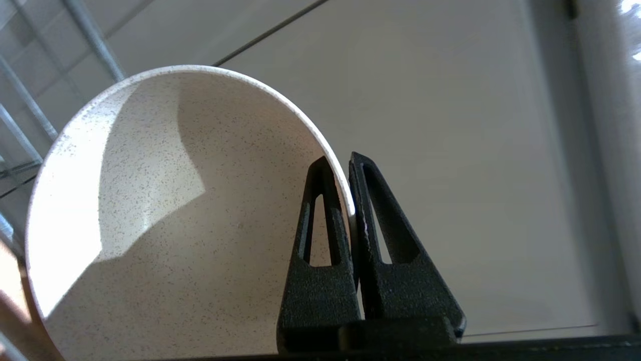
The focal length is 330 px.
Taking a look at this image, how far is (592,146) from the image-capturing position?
0.201 meters

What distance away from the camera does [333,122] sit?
0.260 m

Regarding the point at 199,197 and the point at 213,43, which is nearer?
the point at 199,197

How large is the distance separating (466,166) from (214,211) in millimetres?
183

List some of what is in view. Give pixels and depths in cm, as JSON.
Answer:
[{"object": "white speckled bowl", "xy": [175, 216], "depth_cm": 16.9}]

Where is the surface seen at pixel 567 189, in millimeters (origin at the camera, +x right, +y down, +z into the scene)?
(173, 4, 226)

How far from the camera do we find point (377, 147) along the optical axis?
259 millimetres

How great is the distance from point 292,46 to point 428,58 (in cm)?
9.7

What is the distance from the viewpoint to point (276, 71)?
0.832 ft

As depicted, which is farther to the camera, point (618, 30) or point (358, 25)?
point (358, 25)

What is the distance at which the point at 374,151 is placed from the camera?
0.261 meters

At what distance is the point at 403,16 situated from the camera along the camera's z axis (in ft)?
0.697

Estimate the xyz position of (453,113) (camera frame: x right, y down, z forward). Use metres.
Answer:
(0.094, -0.050, 0.231)

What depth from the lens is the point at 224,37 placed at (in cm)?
25.2

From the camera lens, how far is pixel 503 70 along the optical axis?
209mm

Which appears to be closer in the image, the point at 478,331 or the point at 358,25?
the point at 358,25

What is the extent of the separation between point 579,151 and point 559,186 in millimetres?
32

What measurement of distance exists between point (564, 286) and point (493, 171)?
120 mm
